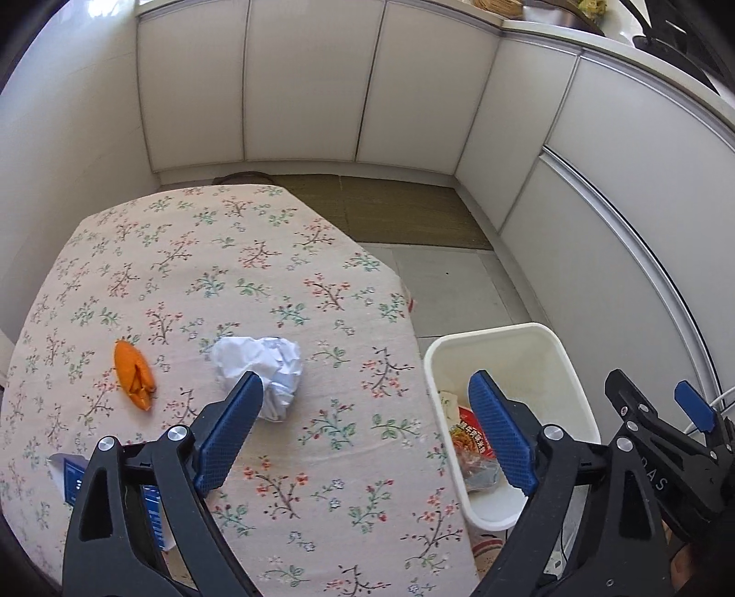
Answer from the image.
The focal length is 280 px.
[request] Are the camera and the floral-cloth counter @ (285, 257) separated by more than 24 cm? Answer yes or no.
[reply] Yes.
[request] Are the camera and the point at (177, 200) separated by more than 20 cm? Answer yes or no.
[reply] Yes.
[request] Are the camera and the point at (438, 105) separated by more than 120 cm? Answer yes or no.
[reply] No.
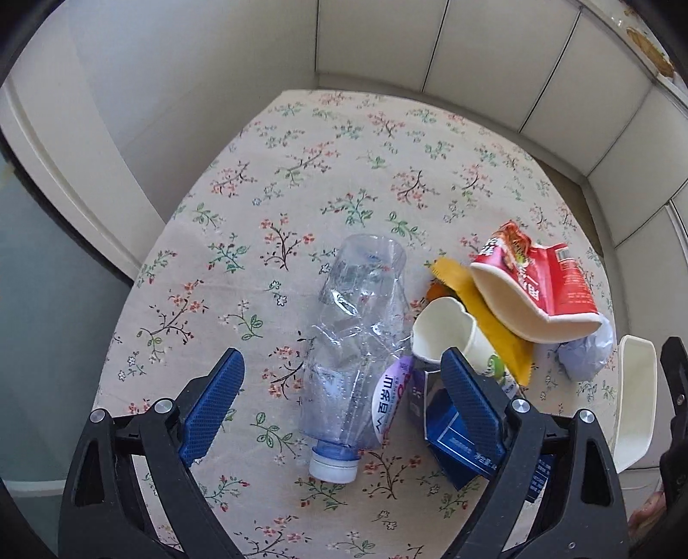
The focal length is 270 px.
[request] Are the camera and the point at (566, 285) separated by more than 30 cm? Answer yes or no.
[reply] No.
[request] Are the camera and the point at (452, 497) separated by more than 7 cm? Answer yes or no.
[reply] Yes.
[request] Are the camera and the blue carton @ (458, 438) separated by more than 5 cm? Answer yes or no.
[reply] Yes.
